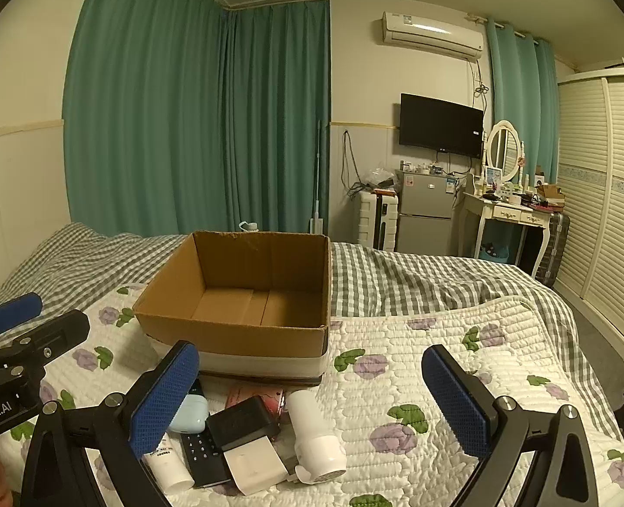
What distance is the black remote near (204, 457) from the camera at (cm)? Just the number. 19.9
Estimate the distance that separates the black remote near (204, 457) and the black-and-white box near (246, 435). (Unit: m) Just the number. 0.059
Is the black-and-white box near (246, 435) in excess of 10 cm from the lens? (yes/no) Yes.
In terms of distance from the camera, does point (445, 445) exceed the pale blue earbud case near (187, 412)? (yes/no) No.
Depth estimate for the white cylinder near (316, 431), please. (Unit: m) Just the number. 0.210
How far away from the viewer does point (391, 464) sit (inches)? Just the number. 7.6
